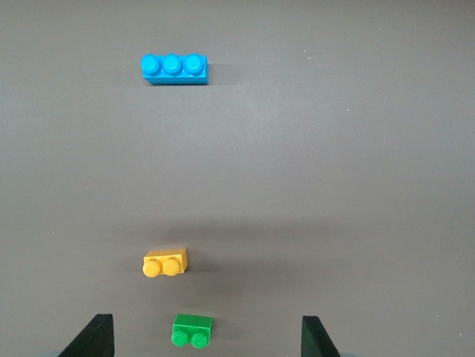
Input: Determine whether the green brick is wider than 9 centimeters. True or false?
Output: False
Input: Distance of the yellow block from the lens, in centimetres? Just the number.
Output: 49.5
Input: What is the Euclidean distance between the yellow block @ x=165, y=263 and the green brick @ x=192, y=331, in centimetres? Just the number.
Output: 12.7
